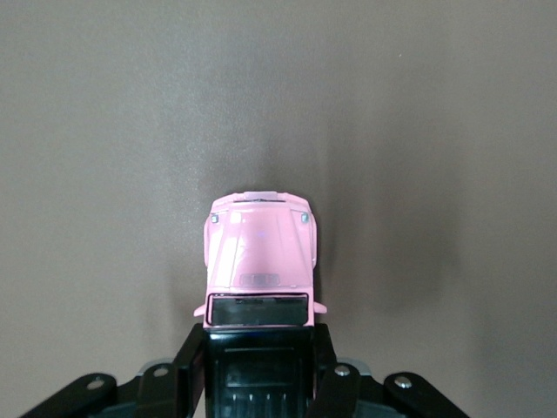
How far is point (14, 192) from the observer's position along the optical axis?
0.171 meters

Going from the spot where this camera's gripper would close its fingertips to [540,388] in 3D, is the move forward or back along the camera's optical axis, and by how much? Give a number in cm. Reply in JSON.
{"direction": "forward", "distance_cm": 2.0}

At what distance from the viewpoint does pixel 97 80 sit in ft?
0.548

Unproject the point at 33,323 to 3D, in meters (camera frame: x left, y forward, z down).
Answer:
(0.131, 0.177, 0.059)

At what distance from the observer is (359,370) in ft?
0.479

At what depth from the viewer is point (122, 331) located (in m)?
0.178

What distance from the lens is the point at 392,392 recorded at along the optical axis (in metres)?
0.102

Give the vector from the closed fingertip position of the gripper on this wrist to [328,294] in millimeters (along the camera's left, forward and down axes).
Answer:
(-35, 14, -19)

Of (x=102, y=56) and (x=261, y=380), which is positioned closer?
(x=261, y=380)

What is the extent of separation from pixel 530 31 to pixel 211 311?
0.203 meters

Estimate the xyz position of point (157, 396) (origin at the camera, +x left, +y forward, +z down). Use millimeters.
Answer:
(36, 97, 53)

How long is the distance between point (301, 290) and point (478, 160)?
0.116 meters

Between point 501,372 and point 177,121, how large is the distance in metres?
0.219

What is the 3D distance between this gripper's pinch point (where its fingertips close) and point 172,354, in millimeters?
52

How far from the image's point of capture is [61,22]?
164 mm

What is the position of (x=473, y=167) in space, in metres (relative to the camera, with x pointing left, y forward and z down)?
(-0.100, 0.174, -0.023)

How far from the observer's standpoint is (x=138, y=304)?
177mm

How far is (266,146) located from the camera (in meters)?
0.171

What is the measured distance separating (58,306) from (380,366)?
17.5cm

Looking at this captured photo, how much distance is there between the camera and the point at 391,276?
0.178 metres

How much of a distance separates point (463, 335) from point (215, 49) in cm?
19.8

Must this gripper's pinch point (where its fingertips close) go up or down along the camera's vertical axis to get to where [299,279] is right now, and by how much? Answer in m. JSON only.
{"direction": "up", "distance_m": 0.035}

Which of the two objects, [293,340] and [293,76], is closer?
[293,340]

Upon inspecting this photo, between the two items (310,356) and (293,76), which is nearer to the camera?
(310,356)

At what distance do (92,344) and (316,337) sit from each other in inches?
4.82
